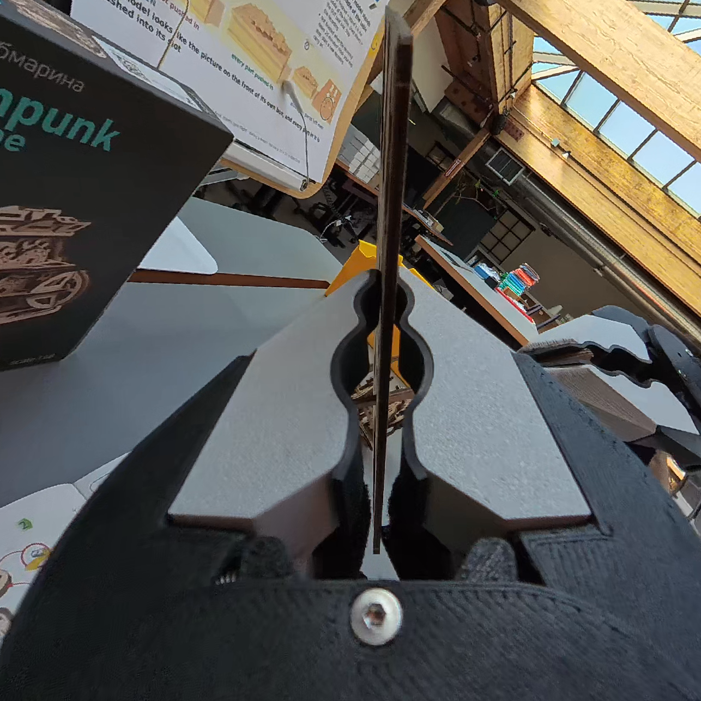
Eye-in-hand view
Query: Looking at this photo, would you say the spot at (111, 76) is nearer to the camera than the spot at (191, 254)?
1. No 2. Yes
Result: 2
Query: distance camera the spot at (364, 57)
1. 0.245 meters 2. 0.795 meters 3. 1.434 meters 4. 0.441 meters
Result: 4
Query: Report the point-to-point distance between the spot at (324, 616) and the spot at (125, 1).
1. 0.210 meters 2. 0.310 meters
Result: 2
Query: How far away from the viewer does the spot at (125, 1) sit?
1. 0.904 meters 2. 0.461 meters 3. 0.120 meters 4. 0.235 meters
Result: 4
